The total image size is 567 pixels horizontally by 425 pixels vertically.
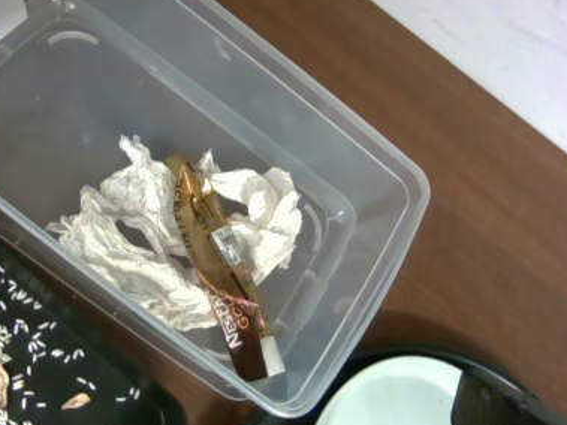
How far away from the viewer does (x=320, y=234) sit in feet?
1.340

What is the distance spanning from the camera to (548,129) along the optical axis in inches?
21.20

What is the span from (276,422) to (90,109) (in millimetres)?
276

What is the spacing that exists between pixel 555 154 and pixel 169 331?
1.513 feet

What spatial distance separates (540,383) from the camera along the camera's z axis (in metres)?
0.450

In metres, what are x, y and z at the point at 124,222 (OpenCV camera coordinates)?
(-0.115, 0.007, 0.341)

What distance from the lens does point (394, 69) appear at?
1.643ft

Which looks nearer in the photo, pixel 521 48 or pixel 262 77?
pixel 262 77

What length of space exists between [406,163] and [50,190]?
0.252 m

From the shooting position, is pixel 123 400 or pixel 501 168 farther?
pixel 501 168

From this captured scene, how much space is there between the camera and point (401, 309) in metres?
0.423

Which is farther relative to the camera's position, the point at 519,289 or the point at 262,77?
the point at 519,289

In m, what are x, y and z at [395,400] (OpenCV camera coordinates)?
(0.087, 0.148, 0.389)

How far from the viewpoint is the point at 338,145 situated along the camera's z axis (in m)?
0.362

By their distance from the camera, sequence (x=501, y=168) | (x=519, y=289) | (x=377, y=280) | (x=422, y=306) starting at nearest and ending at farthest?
1. (x=377, y=280)
2. (x=422, y=306)
3. (x=519, y=289)
4. (x=501, y=168)

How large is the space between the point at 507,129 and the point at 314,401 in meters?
0.389

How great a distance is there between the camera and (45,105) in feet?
1.170

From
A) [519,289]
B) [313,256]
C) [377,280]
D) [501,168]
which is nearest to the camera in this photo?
[377,280]

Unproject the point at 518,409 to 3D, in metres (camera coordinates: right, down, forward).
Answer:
(0.037, 0.031, 0.080)

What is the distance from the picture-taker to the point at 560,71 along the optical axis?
486 mm

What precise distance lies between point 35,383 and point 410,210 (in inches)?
10.72

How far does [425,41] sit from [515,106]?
115mm

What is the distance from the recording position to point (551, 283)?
0.489m
